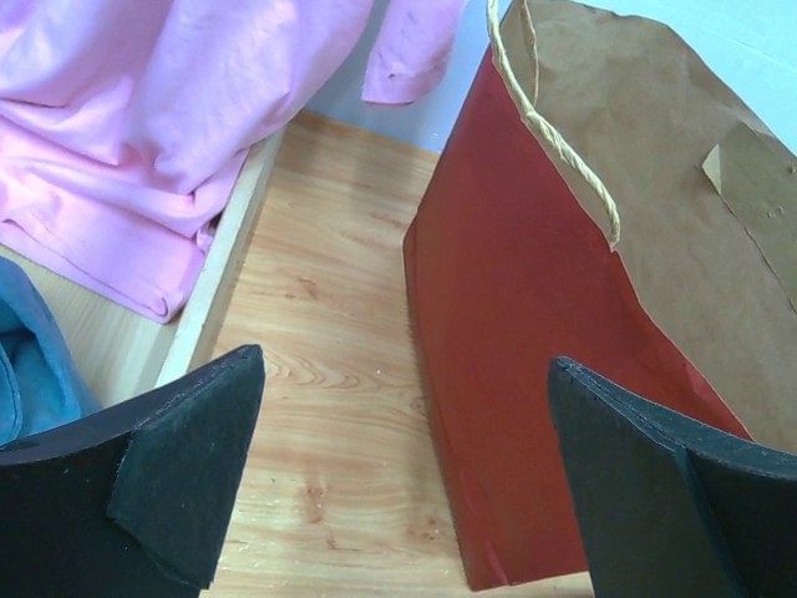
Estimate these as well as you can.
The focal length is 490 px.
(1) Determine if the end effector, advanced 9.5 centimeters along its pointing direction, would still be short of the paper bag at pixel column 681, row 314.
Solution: yes
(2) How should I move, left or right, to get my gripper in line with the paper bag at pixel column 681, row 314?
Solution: right
